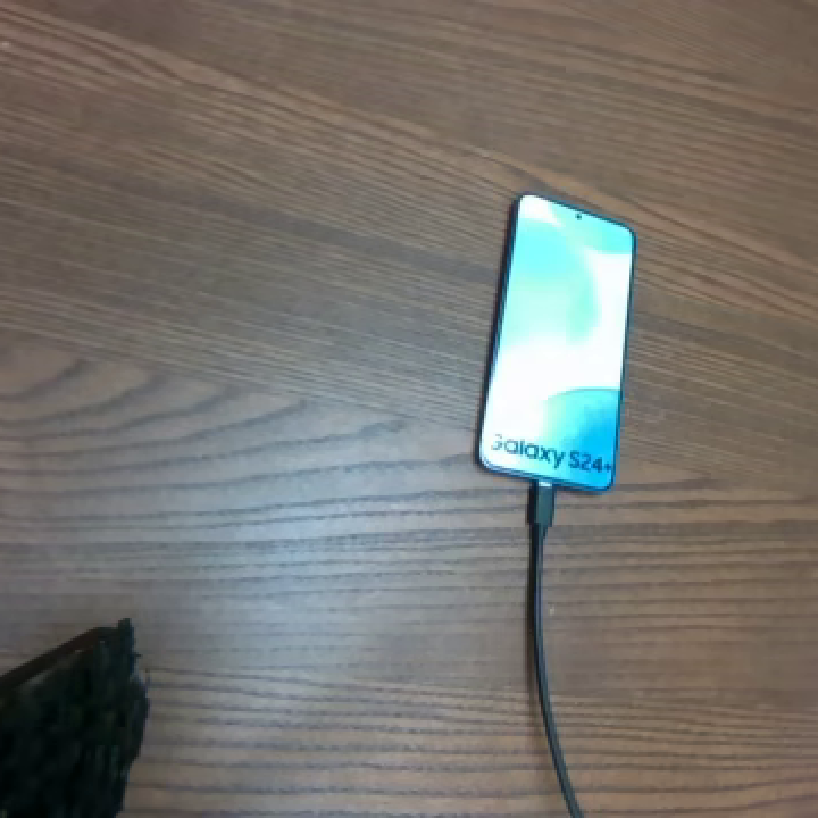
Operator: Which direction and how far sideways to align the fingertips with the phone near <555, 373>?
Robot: Probably 3.2 cm to the right.
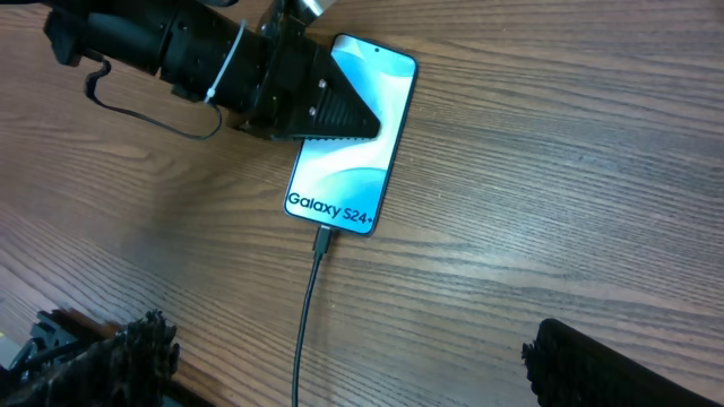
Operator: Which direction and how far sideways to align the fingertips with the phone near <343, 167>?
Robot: Probably 1.5 cm to the left.
